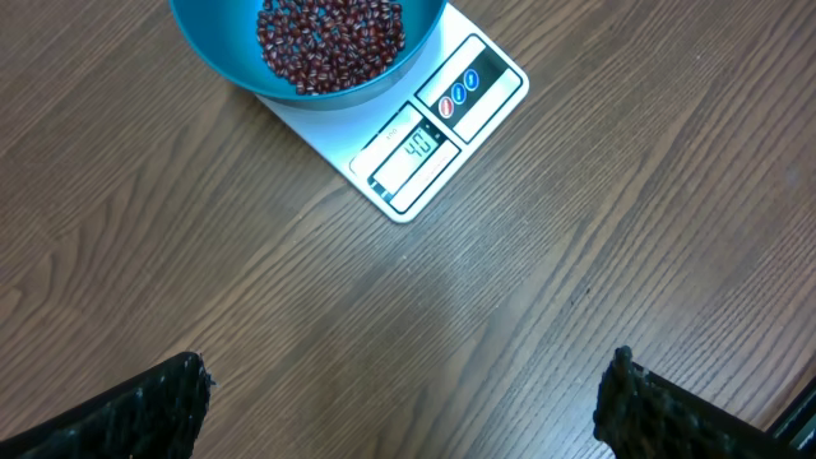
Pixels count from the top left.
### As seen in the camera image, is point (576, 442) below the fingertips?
Yep.

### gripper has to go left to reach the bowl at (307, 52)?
Yep.

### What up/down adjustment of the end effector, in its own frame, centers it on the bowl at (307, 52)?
6cm up.

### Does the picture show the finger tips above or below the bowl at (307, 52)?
Below.

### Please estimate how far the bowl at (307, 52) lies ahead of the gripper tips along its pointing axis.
25cm.

